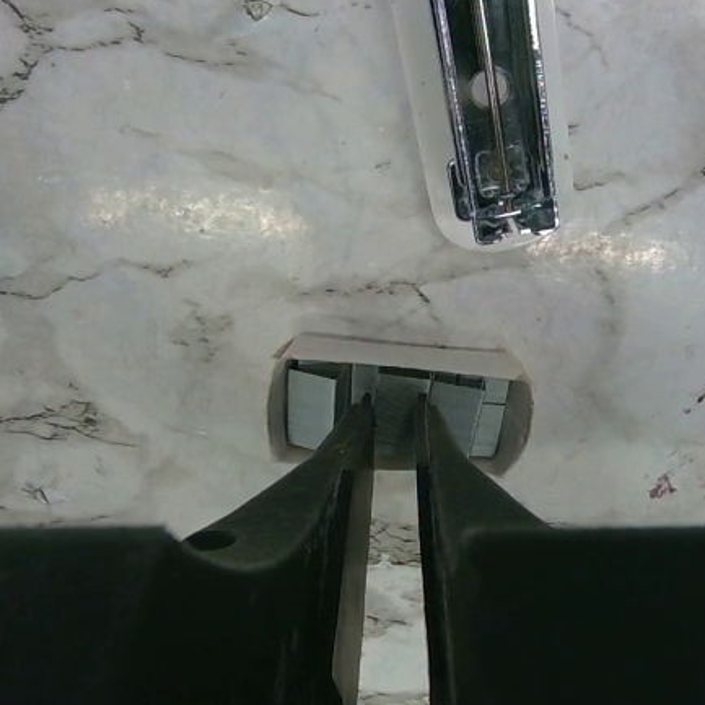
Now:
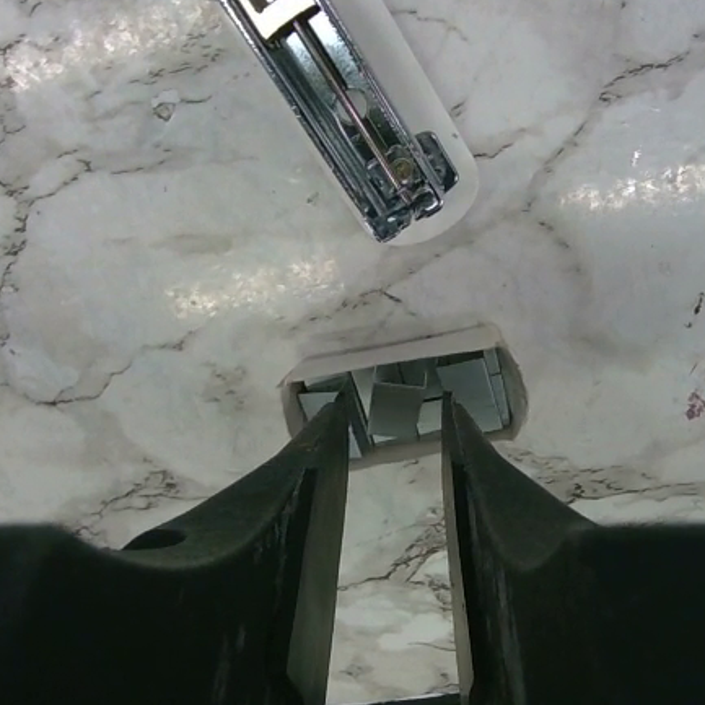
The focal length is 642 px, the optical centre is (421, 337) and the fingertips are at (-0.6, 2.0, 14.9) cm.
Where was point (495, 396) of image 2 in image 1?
[480, 424]
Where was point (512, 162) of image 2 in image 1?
[597, 201]
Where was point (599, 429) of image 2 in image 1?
[568, 484]
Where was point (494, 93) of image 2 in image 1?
[609, 127]
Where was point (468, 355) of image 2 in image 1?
[477, 379]
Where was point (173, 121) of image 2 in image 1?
[262, 23]
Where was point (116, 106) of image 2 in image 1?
out of view
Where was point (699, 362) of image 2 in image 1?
[681, 447]
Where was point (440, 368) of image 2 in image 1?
[440, 383]
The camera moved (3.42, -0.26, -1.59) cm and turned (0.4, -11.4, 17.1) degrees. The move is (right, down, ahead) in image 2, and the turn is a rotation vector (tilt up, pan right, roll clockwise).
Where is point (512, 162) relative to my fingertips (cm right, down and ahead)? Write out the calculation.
In image 1: (597, 201)
Lens distortion: small
Corrected for the turn = (597, 201) rotated by (-0.4, 11.4, -17.1) degrees = (689, 127)
Shift in x = 689 − 512 = 177 px
Pixels from centre = 689 − 421 = 268 px
Depth = (focal length × move right − pixels from centre × move ahead) ÷ shift = (642 × 3.42 − 268 × (-1.59)) ÷ 177 = (2195.64 − (-426.12)) ÷ 177 = 2621.76 ÷ 177 = 14.8 cm
Right of the camera = (x − centre x) × depth ÷ focal length = (512 − 421) × 14.8 ÷ 642 = 2.1 cm
Down from the camera = (y − centre y) × depth ÷ focal length = (162 − 337) × 14.8 ÷ 642 = -4.0 cm
From the fingertips = (right, down, depth) − fingertips = (2.1, -4.0, 14.8) − (-0.6, 2.0, 14.9) = (2.7, -6.0, -0.1) cm
Between the fingers? no
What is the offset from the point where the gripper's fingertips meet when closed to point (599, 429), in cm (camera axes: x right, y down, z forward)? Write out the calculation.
In image 1: (568, 484)
Lens distortion: small
Corrected for the turn = (568, 484) rotated by (-0.4, 11.4, -17.1) degrees = (751, 426)
Shift in x = 751 − 599 = 152 px
Pixels from centre = 751 − 421 = 330 px
Depth = (focal length × move right − pixels from centre × move ahead) ÷ shift = (642 × 3.42 − 330 × (-1.59)) ÷ 152 = (2195.64 − (-524.7)) ÷ 152 = 2720.34 ÷ 152 = 17.9 cm
Right of the camera = (x − centre x) × depth ÷ focal length = (599 − 421) × 17.9 ÷ 642 = 5.0 cm
Down from the camera = (y − centre y) × depth ÷ focal length = (429 − 337) × 17.9 ÷ 642 = 2.6 cm
From the fingertips = (right, down, depth) − fingertips = (5.0, 2.6, 17.9) − (-0.6, 2.0, 14.9) = (5.6, 0.6, 3.0) cm
Between the fingers? no
